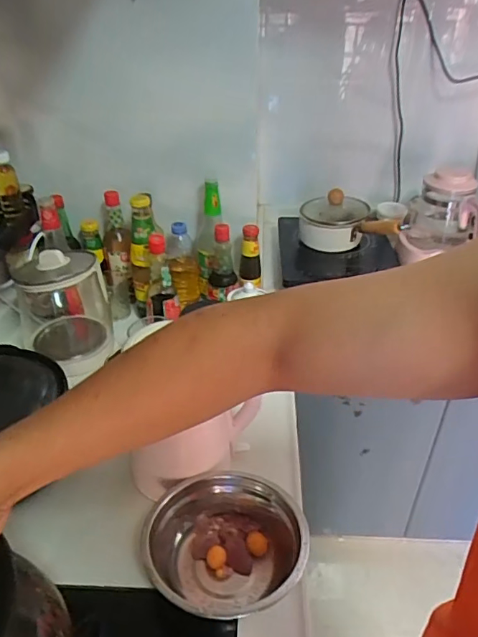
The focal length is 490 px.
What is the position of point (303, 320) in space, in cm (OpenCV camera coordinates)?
(4.7, 0.1, 36.0)

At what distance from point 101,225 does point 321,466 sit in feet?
2.599

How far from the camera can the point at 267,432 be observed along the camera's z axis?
75.8 centimetres

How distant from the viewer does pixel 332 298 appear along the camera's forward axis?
0.357 metres

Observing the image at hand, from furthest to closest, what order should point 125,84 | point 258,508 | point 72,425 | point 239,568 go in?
point 125,84 > point 258,508 > point 239,568 > point 72,425

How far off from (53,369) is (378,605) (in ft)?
3.687

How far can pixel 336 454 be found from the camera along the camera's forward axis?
4.059 feet

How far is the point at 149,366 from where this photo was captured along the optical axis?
1.202 feet

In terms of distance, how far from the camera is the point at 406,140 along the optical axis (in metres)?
1.471

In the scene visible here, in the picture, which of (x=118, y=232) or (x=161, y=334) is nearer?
(x=161, y=334)

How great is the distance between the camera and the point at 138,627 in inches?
22.11

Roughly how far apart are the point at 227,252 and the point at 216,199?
0.109 meters

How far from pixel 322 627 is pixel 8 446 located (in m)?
1.250

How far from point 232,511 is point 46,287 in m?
0.435

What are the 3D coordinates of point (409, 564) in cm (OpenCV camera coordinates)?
(49.5, 71.4, 142.5)

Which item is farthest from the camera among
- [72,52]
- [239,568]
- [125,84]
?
[125,84]

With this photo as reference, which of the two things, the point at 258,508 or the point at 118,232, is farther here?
the point at 118,232

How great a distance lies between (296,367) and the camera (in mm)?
365

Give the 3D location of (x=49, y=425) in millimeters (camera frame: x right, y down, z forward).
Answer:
(-135, 76, 349)

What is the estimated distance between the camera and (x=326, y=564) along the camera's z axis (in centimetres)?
145.5

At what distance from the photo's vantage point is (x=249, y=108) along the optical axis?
119.7 cm

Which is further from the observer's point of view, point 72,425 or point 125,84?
point 125,84

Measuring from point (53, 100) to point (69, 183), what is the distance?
0.868ft
